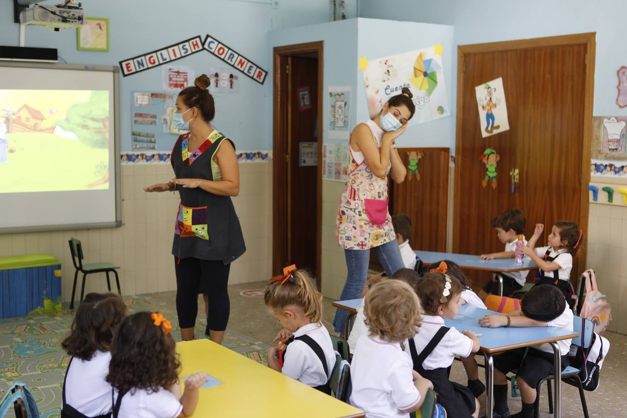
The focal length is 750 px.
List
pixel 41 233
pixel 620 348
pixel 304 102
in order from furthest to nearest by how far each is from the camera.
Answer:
pixel 304 102
pixel 41 233
pixel 620 348

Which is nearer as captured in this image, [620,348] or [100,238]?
[620,348]

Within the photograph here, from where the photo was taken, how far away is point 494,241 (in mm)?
6031

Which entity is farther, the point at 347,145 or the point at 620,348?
the point at 347,145

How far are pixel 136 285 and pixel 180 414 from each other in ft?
14.9

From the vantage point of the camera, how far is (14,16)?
18.5 ft

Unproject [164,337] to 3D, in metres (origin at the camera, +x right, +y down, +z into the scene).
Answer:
(-0.40, 0.35, 2.03)

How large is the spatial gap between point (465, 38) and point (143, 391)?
485 centimetres

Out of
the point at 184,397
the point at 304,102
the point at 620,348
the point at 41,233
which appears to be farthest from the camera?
the point at 304,102

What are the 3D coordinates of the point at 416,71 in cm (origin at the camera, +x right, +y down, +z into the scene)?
(83, -111, 608)

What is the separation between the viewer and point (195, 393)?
2.05 meters

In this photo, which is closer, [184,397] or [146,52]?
[184,397]

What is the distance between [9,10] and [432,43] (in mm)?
3307

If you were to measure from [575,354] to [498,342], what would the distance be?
64 cm

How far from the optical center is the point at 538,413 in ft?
11.0

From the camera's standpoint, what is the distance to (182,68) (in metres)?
6.44

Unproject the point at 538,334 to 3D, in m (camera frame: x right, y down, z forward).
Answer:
(0.92, 0.51, 3.06)

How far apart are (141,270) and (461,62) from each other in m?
3.23

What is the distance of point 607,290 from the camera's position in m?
5.29

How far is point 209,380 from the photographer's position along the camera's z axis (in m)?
2.38

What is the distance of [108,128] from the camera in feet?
20.1

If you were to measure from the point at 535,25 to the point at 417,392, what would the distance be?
4071 mm

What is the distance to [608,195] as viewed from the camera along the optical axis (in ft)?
17.0
